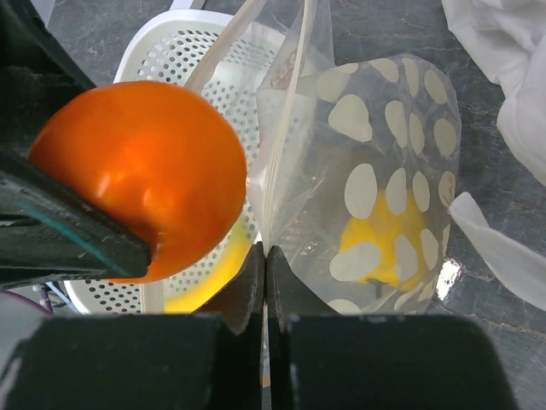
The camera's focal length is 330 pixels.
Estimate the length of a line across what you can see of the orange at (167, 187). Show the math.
Actual span ≈ 7.0 cm
Edges: (87, 92), (215, 244)
Span in the image = sqrt((215 - 87)^2 + (244 - 92)^2) = 199 px
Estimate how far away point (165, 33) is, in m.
0.361
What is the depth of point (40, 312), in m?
0.530
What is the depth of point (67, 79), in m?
0.134
